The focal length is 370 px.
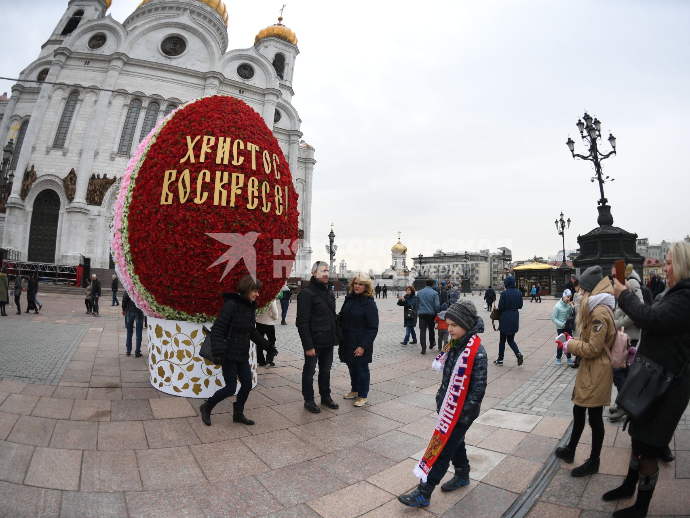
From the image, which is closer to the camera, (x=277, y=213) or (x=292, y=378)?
(x=277, y=213)

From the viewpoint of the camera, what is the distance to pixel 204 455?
11.4ft

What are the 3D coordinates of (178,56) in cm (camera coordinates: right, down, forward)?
(-1538, -1873, 3461)

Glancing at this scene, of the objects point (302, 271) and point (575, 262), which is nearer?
point (575, 262)

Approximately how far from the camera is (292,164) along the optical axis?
133ft

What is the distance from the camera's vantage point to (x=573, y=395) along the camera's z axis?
3.14 metres

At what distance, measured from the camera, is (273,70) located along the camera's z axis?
38.9 m

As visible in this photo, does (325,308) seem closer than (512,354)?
Yes

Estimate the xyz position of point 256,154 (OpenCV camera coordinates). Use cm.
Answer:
(-124, -146, 522)

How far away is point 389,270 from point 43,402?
61.4 metres

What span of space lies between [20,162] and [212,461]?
36.9 metres

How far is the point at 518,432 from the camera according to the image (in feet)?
13.0

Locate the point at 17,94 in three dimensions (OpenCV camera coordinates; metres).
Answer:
(-28.68, -14.42, 33.21)

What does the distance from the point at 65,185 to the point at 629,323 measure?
3603 cm

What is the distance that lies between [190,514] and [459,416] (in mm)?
2007

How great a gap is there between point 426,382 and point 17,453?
16.6 ft

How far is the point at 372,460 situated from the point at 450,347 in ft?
4.74

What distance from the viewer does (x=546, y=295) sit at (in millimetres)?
32559

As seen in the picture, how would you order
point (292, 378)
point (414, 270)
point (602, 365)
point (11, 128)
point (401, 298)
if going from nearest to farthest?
point (602, 365) < point (292, 378) < point (401, 298) < point (11, 128) < point (414, 270)

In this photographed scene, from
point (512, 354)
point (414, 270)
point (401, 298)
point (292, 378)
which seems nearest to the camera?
point (292, 378)

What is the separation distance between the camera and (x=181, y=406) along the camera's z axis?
15.5 feet

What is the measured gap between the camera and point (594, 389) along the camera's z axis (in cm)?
299

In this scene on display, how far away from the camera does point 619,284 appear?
2.51 meters
